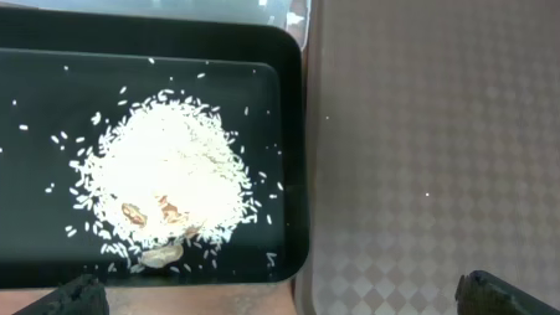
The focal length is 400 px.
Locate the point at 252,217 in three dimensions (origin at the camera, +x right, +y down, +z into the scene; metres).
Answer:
(-0.020, 0.044, 0.298)

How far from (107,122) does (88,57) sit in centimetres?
5.7

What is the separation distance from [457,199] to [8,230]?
33.3cm

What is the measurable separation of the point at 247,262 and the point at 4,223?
166 millimetres

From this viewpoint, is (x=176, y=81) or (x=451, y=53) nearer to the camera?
(x=176, y=81)

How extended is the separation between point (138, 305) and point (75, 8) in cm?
23.4

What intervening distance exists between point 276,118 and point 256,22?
85 mm

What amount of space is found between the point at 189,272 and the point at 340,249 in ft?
0.362

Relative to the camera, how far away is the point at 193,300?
27.8 cm

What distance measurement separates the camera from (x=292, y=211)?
0.297 meters

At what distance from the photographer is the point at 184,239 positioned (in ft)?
0.935

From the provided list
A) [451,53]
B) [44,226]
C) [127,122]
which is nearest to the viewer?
[44,226]

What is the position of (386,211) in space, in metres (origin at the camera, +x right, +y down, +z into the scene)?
(0.083, 0.042, 0.316)

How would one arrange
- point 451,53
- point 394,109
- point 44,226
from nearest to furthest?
point 44,226 < point 394,109 < point 451,53

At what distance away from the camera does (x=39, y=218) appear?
27.3 cm

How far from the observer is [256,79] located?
33.2 centimetres

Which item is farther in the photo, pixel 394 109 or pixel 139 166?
pixel 394 109

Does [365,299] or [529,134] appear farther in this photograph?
[529,134]

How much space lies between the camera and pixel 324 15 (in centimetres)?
36.0

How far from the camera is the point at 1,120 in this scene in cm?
28.8

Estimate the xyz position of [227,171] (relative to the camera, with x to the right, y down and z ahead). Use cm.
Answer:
(-3.9, 1.1, 30.3)

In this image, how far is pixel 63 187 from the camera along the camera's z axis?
0.282 m

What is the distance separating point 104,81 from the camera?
30.9 cm
